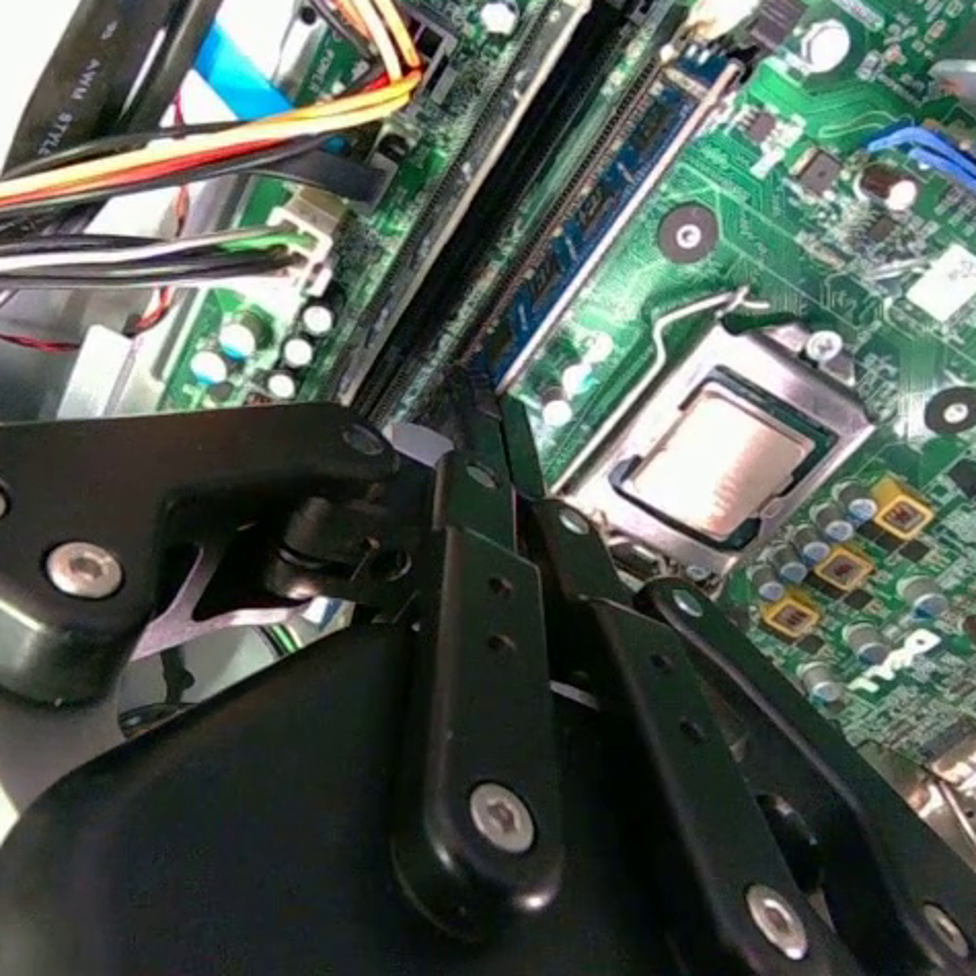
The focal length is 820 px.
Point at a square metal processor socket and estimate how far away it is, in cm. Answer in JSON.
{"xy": [728, 457], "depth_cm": 18.4}
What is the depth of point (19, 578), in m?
0.071
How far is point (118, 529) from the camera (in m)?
0.081
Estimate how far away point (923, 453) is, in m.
0.185
